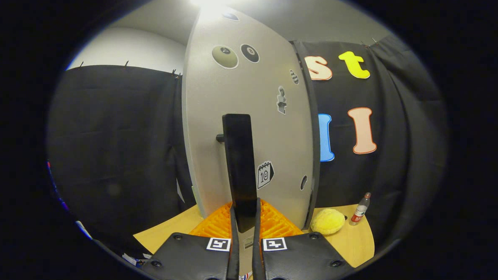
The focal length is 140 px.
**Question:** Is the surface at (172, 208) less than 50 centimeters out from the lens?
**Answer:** no

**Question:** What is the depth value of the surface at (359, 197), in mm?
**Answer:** roughly 574 millimeters

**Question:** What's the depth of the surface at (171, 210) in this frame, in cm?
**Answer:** roughly 87.0 centimeters

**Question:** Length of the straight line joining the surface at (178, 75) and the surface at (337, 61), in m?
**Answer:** roughly 1.412 meters

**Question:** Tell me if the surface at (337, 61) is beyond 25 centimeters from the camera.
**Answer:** yes

